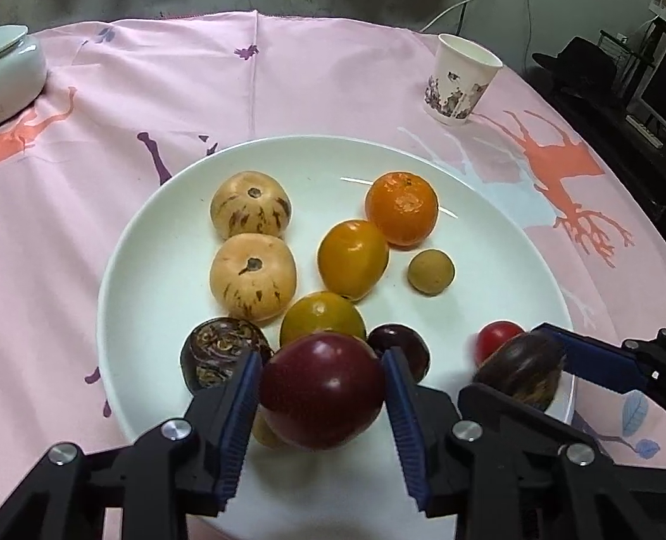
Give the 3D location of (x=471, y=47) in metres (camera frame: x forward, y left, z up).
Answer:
(0.352, -0.153, 0.239)

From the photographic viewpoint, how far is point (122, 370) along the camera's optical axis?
14.4cm

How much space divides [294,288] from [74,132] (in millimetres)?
259

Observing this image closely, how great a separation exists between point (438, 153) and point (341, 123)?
0.093 m

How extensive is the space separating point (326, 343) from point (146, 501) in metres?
0.071

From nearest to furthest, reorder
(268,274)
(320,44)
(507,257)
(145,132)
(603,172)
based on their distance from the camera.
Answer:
(268,274) → (507,257) → (145,132) → (603,172) → (320,44)

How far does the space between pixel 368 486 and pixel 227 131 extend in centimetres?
28.1

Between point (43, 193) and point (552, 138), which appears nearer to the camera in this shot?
point (43, 193)

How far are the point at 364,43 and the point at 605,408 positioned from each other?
0.499 m

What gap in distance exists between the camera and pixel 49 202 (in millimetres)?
218

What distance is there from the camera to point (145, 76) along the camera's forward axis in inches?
13.20

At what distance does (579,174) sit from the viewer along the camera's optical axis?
35.6 centimetres

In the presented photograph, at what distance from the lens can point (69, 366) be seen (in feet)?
0.533

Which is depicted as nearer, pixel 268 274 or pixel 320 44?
pixel 268 274

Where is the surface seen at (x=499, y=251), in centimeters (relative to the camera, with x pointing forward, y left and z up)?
(24.5, -11.2, 1.2)

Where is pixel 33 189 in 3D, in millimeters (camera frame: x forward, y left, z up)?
(222, 222, 58)

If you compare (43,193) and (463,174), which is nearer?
(43,193)

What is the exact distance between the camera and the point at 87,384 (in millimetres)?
160

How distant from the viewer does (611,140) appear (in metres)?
0.827

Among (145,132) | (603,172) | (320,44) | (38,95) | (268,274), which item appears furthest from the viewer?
(320,44)

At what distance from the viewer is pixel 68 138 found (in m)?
0.264

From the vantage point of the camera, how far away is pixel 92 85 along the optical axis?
312 mm

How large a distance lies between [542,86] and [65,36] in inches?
51.96
